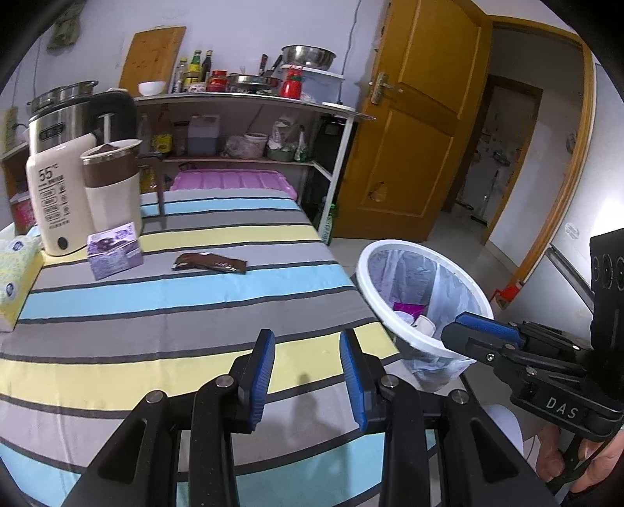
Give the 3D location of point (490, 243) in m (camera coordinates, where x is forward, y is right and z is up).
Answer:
(2.047, 1.964, 0.310)

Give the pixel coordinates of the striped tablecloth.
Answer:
(155, 295)

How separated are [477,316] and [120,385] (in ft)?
0.940

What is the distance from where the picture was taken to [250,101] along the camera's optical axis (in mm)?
777

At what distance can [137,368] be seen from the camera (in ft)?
0.498

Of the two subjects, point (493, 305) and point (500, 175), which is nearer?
point (493, 305)

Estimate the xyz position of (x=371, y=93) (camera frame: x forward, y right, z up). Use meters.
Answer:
(0.889, 0.301, 0.859)

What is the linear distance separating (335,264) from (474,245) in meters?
2.358

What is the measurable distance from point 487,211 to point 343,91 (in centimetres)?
312.9

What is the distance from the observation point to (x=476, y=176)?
253.3cm

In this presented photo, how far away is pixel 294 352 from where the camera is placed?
20.7cm

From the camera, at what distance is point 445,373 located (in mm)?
250

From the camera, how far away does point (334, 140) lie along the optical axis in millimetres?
1101

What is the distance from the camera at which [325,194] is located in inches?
47.59

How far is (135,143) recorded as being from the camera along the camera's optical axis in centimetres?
20.8

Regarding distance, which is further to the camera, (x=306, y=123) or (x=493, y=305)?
(x=306, y=123)

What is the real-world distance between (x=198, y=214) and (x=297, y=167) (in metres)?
1.122

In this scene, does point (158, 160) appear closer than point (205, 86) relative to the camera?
Yes
